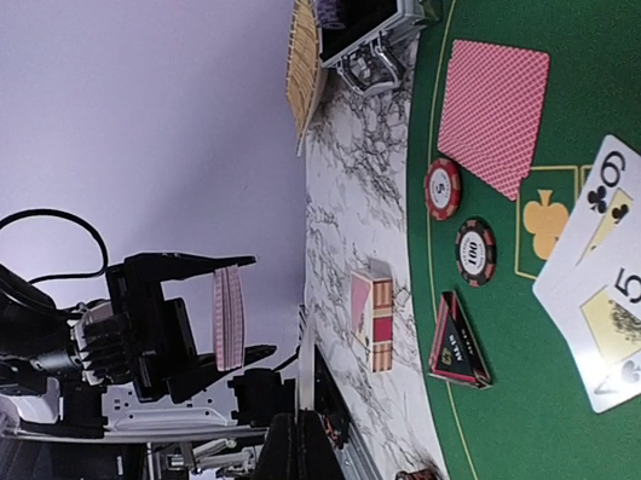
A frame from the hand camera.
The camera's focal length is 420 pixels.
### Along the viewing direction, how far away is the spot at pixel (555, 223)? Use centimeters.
About 17.5 cm

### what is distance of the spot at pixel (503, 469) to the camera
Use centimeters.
About 20.9 cm

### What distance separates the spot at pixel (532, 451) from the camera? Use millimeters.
About 187 mm

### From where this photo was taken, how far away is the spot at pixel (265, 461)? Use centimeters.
About 7.2 cm

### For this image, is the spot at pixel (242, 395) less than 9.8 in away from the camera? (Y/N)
N

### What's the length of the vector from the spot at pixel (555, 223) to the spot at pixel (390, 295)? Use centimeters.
About 21.4 cm

